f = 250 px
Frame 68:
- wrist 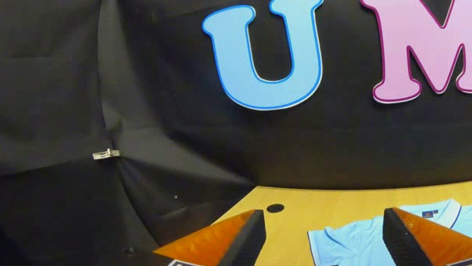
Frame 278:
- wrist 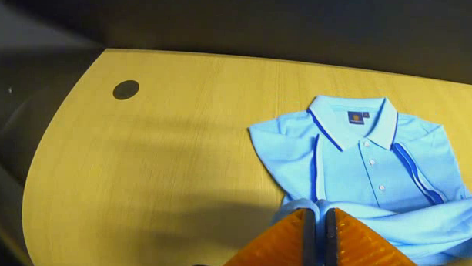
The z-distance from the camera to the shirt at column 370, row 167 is 33 centimeters.
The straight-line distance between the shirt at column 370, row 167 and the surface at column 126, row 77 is 49 centimeters.
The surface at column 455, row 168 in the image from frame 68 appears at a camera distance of 49 centimeters.
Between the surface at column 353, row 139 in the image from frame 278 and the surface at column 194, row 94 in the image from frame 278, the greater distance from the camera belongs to the surface at column 194, row 94 in the image from frame 278.
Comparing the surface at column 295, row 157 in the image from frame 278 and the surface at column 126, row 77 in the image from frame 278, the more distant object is the surface at column 126, row 77 in the image from frame 278.
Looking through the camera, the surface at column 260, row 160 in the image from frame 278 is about 36 centimeters away.
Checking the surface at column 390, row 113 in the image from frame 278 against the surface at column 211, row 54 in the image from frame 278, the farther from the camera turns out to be the surface at column 211, row 54 in the image from frame 278.
